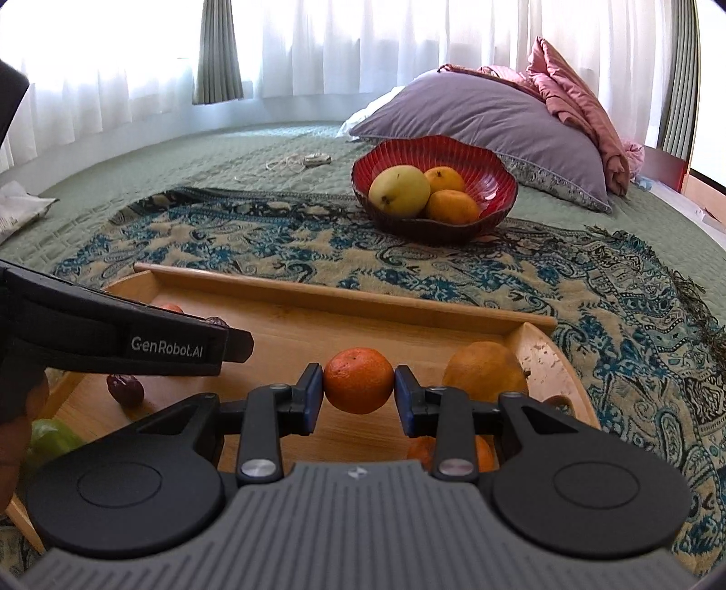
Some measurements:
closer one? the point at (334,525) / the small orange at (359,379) The point at (334,525)
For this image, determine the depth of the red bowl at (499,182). 41.1 cm
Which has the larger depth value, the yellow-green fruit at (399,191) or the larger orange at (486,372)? The yellow-green fruit
